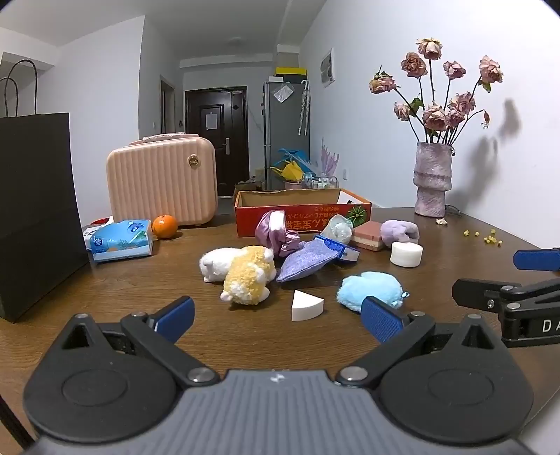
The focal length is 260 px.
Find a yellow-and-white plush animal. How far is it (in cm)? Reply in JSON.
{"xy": [247, 277], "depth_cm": 32.6}
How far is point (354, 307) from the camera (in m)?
0.312
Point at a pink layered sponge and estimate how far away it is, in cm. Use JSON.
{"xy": [366, 236], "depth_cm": 50.9}
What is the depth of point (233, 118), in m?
4.530
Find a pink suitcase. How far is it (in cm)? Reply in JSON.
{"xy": [164, 174], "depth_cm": 61.5}
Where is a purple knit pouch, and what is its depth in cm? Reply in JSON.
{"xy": [306, 261], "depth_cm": 37.5}
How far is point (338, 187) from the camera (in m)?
2.257
